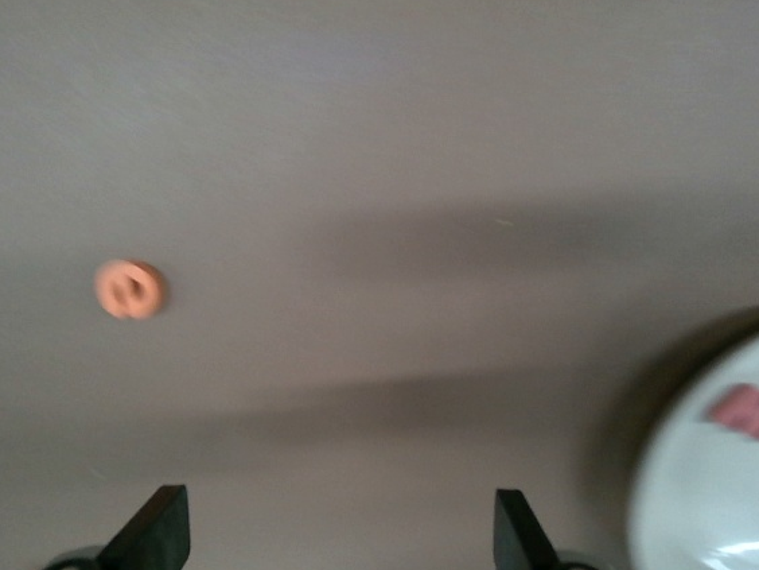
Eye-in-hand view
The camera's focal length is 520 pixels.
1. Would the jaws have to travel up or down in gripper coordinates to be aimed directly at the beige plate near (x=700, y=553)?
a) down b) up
a
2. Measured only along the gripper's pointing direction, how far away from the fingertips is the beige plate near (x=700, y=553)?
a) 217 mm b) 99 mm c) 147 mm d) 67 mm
b
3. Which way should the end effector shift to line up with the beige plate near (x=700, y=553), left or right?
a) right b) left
a
